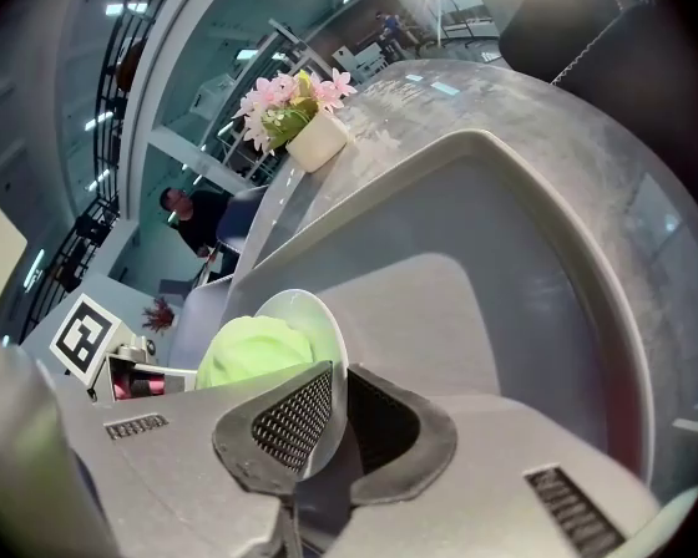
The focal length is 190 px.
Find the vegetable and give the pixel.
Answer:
(253,356)

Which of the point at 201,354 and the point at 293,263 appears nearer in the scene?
the point at 293,263

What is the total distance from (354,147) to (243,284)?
0.299 metres

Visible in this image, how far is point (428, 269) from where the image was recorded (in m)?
0.107

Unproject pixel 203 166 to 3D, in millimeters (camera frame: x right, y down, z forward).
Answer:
(-2100, -1645, 2038)

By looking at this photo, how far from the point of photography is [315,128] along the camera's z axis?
28.2 cm

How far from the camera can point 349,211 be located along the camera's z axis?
169 millimetres

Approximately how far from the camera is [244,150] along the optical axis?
222.6cm

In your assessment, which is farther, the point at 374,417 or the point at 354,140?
the point at 354,140

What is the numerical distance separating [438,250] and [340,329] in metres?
0.081

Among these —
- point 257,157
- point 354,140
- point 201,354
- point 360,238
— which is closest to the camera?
point 360,238

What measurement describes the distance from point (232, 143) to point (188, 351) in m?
3.056

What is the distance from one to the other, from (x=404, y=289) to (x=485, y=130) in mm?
173

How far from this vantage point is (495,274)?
0.268 feet

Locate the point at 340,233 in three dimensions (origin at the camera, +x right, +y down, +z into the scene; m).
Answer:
(-0.008, -0.043, 0.175)

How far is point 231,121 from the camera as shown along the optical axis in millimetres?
1827

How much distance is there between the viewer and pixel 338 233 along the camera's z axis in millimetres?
178

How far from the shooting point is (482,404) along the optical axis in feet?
0.212

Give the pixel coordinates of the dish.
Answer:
[322, 323]
